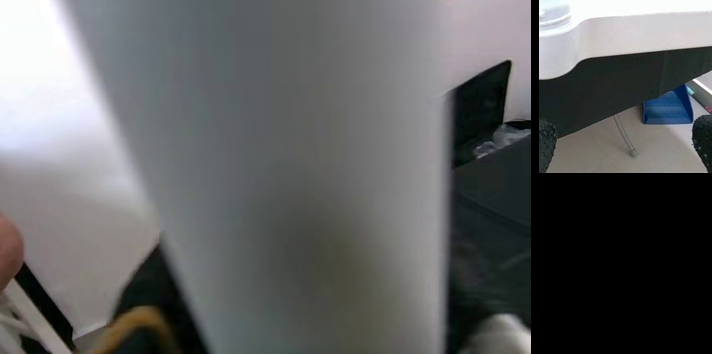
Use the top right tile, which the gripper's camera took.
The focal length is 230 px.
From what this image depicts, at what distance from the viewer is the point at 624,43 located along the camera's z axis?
0.217m

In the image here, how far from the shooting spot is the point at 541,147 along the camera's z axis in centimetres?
8.0

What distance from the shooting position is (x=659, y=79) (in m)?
0.326

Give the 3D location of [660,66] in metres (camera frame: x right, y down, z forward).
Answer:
(0.046, -0.025, 0.311)

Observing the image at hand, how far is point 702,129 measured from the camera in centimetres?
9.4

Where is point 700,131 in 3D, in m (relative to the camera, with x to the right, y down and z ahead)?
(0.031, 0.019, 0.095)

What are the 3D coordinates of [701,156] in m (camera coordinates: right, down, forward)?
(0.031, 0.029, 0.094)

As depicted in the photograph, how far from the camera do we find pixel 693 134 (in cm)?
10.1

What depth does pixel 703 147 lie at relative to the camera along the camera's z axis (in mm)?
91

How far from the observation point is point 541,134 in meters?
0.082

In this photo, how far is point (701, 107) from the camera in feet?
3.920

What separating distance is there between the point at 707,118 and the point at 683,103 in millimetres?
986

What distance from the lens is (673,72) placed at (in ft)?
1.092
